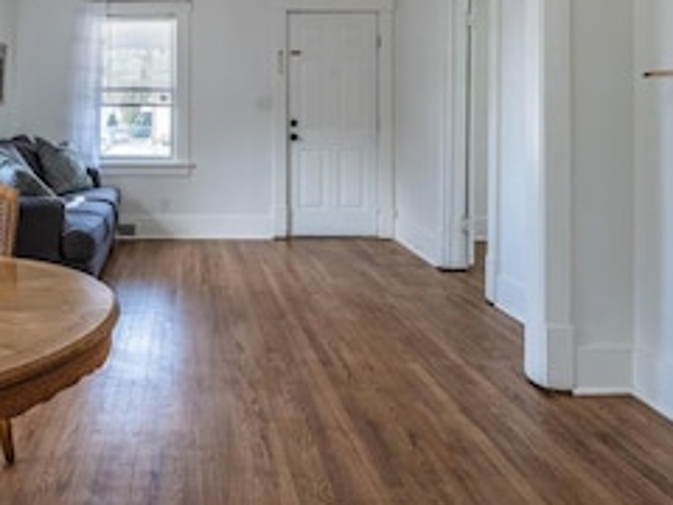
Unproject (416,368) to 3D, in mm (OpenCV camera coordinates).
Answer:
(304, 470, 3386)

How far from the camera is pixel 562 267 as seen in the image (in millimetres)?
3180

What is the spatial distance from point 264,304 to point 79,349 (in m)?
2.98

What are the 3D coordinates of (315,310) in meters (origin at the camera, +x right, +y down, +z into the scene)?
(-0.16, 0.29, 4.16)

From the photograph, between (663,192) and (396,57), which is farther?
(396,57)

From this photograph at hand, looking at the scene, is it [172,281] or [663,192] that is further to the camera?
[172,281]

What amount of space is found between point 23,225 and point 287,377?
5.70 feet

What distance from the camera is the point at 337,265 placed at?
17.2ft

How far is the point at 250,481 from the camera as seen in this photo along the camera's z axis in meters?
2.34

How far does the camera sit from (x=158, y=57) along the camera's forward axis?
563 centimetres

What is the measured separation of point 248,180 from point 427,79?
171cm

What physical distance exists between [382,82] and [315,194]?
1.11 metres

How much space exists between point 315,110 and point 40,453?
4.09 m

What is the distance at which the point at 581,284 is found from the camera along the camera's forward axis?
3229mm

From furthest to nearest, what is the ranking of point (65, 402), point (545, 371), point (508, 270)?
1. point (508, 270)
2. point (545, 371)
3. point (65, 402)

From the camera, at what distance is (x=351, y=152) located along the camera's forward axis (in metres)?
6.08

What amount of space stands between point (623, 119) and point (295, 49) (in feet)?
10.7

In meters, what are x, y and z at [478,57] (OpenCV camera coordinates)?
(0.92, -1.36, 4.90)

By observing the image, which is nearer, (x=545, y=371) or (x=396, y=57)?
(x=545, y=371)

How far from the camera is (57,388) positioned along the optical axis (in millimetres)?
1195

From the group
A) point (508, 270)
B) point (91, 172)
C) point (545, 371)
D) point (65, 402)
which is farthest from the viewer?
point (91, 172)

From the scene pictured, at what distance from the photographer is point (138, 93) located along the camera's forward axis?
567 centimetres

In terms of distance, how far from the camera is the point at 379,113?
6.05 meters
